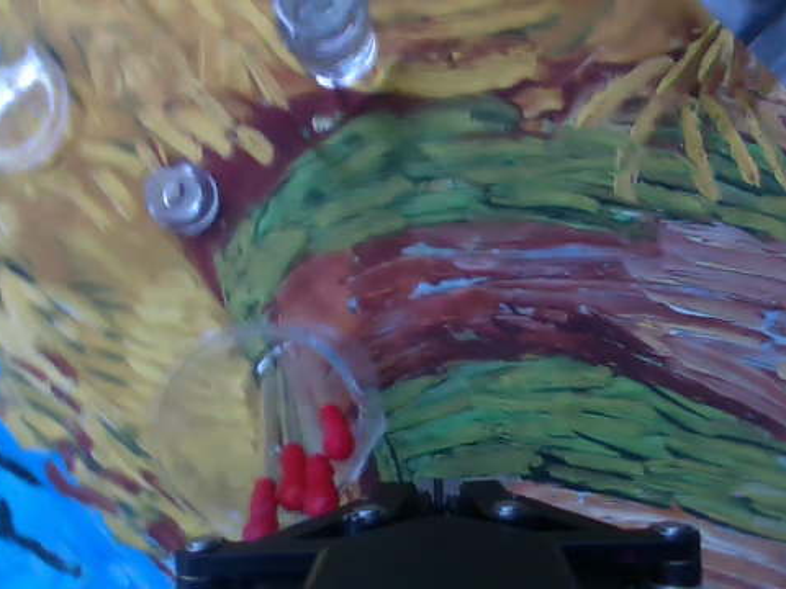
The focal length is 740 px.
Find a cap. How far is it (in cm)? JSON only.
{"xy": [182, 195], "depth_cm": 40.1}
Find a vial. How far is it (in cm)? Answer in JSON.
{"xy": [326, 38], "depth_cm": 34.0}
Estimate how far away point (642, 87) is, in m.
0.404
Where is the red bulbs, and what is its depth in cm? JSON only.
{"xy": [320, 490], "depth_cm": 29.4}
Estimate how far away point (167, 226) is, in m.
0.403
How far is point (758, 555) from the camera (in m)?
0.404
